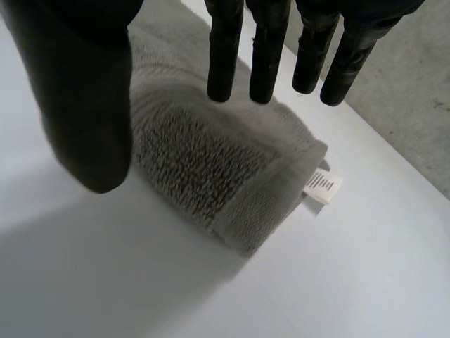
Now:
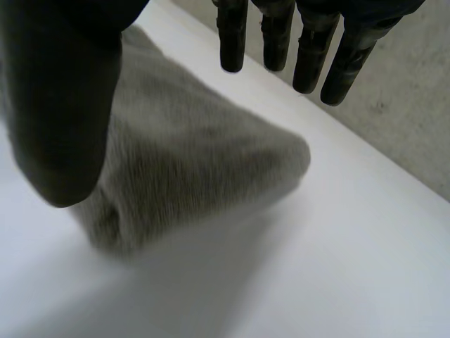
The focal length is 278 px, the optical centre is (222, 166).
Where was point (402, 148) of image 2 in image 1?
[360, 93]
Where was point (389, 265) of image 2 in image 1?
[321, 186]
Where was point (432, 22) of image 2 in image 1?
out of view
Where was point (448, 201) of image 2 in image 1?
[394, 148]
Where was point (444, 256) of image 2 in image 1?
[376, 188]
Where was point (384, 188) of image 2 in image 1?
[333, 124]
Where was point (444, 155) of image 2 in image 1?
[397, 102]
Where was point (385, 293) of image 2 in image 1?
[310, 207]
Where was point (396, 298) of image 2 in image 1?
[320, 213]
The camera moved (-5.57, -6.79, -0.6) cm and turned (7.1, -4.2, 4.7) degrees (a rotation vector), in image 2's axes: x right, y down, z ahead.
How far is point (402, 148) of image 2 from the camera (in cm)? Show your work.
In image 1: (360, 93)
Lens distortion: small
Corrected for the turn = (360, 93) rotated by (-7.1, 4.2, -4.7) degrees = (377, 115)
Disparity in y = 115 - 148 = -33 px
Pixels from centre = 115 - 166 = -51 px
Depth = (focal length * move down - pixels from centre * move ahead) / disparity = (278 * (-6.79) - (-51) * (-0.6)) / (-33) = (-1887.62 - 30.6) / (-33) = -1918.22 / (-33) = 58.1 cm
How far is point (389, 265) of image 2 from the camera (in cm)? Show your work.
In image 1: (321, 186)
Lens distortion: small
Corrected for the turn = (321, 186) rotated by (-7.1, 4.2, -4.7) degrees = (349, 213)
Disparity in y = 213 - 265 = -52 px
Pixels from centre = 213 - 166 = 47 px
Depth = (focal length * move down - pixels from centre * move ahead) / disparity = (278 * (-6.79) - 47 * (-0.6)) / (-52) = (-1887.62 - (-28.2)) / (-52) = -1859.42 / (-52) = 35.8 cm
